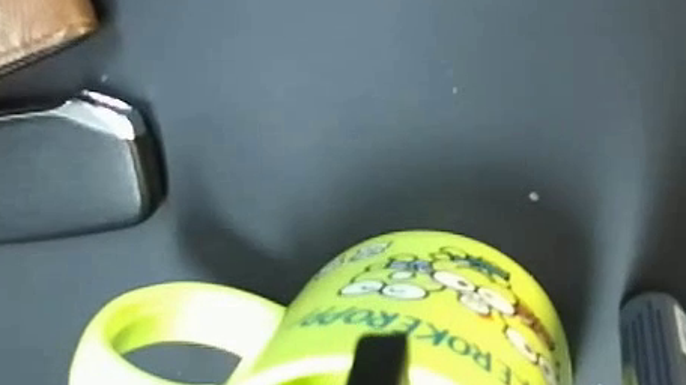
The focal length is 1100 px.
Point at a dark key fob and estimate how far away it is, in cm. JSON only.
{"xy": [29, 175], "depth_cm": 29.9}
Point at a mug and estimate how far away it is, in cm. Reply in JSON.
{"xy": [417, 283], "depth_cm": 26.2}
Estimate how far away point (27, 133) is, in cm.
29.4
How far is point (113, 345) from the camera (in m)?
0.264
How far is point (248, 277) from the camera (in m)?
0.317
